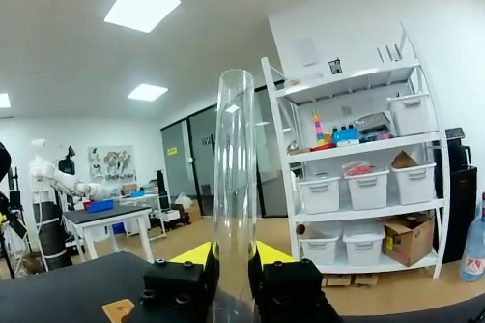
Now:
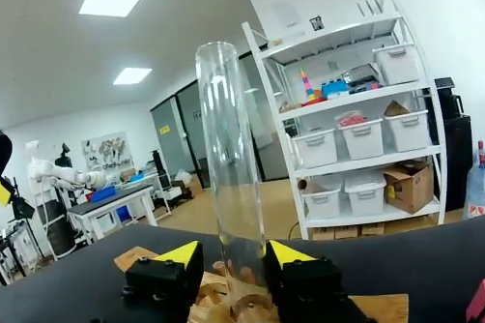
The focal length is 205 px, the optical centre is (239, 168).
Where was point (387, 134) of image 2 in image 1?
[393, 186]
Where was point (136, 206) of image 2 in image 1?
[132, 224]
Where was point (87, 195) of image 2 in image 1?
[85, 203]
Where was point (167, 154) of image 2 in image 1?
[171, 176]
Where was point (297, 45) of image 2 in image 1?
[312, 88]
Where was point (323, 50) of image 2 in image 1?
[338, 94]
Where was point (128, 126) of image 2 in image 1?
[137, 141]
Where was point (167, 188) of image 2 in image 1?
[166, 209]
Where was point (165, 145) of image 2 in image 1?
[170, 167]
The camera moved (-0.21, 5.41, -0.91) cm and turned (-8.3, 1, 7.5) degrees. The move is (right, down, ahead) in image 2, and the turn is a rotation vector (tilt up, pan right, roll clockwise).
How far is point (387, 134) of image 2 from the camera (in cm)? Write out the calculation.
Same point in image 1: (393, 186)
Lens distortion: too large to triangulate
Estimated depth ≈ 115.9 cm
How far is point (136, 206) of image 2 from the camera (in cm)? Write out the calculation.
Same point in image 1: (132, 224)
Lens distortion: too large to triangulate
Estimated depth ≈ 339.3 cm
